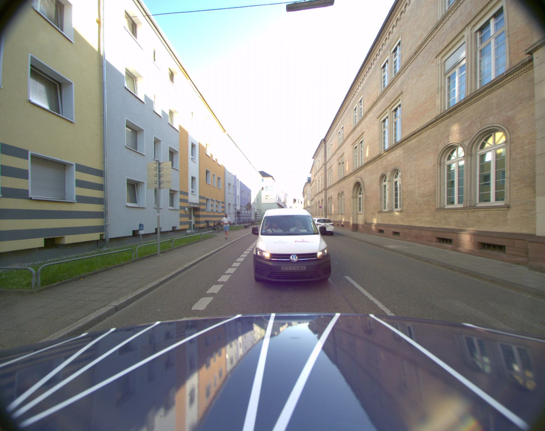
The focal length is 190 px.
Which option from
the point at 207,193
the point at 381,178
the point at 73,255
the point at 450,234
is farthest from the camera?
the point at 207,193

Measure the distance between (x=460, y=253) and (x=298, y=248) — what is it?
24.7 feet

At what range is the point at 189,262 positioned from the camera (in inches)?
266

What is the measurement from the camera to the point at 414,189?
404 inches

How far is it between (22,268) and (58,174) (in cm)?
305

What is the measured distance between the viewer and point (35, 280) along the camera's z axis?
4.25m

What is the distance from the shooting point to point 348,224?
809 inches

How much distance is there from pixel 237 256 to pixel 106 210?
5.74 metres

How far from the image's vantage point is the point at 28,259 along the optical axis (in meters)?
5.55

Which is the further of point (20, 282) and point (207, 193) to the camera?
point (207, 193)

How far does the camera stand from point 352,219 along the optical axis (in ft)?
63.9

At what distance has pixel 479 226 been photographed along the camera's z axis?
271 inches

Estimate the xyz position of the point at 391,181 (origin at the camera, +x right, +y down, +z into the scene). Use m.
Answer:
(7.72, -2.36, 12.55)

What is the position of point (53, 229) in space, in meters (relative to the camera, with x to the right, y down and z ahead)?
(-6.96, 0.37, 6.05)

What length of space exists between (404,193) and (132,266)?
13.4 m

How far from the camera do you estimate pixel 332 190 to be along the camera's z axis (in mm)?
27495

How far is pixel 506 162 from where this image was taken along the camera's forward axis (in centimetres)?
605

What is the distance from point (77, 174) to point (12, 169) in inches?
67.3

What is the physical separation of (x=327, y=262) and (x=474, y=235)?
700cm

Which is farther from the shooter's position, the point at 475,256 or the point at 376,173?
the point at 376,173

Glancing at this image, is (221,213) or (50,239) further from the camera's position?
(221,213)

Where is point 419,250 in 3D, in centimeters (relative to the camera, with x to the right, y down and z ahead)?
(691, 153, 904)

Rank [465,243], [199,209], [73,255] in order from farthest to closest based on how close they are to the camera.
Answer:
[199,209]
[465,243]
[73,255]
